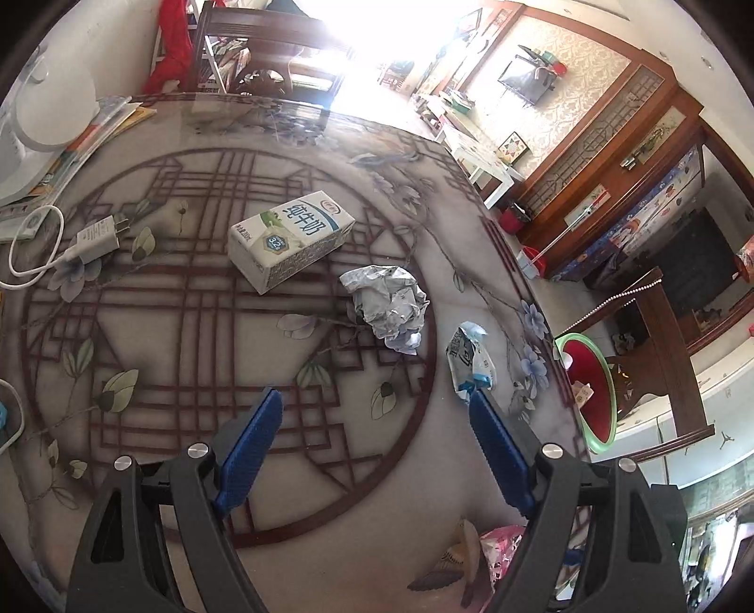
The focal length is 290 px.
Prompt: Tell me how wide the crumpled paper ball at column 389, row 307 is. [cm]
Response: Somewhere near 5.5 cm.

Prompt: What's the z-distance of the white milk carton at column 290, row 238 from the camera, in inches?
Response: 8.7 in.

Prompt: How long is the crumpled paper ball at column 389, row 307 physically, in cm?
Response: My estimate is 8.4 cm.

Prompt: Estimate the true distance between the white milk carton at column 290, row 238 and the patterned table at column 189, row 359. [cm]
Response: Approximately 12.3 cm.

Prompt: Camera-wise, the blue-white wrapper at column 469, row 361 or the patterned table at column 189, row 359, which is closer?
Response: The patterned table sits closer.

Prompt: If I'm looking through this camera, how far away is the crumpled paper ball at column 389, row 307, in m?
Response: Estimated at 0.226 m.

